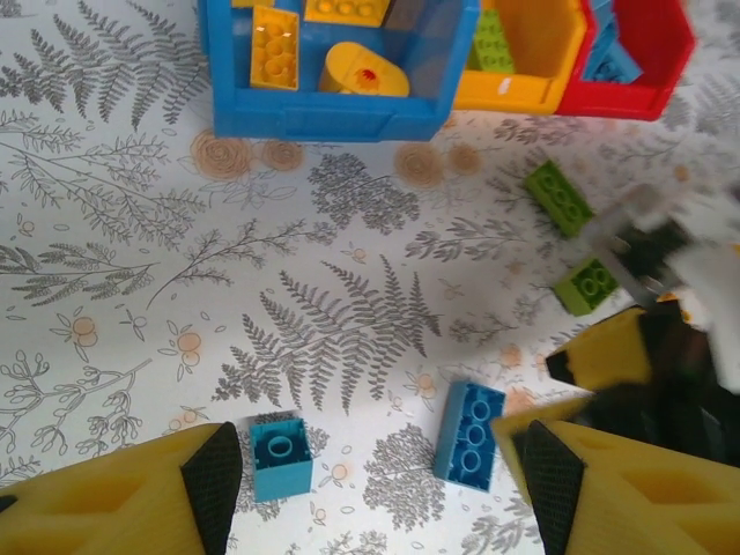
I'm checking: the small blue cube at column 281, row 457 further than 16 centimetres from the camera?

yes

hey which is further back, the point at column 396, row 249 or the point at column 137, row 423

point at column 396, row 249

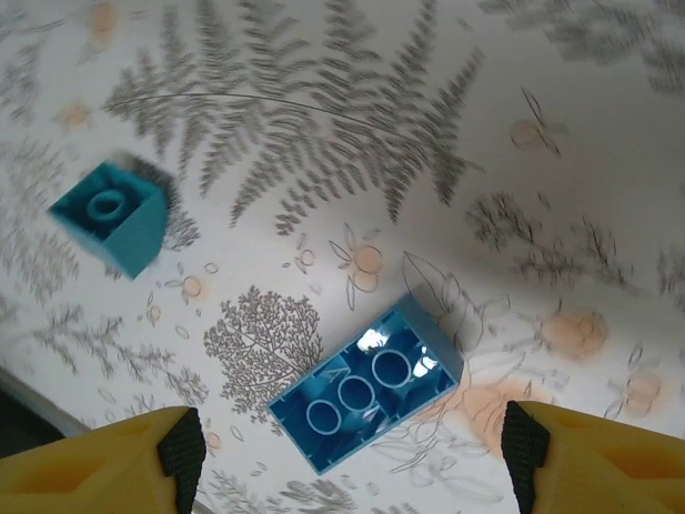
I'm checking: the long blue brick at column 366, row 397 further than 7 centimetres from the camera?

yes

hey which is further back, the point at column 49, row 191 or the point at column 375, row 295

point at column 49, row 191

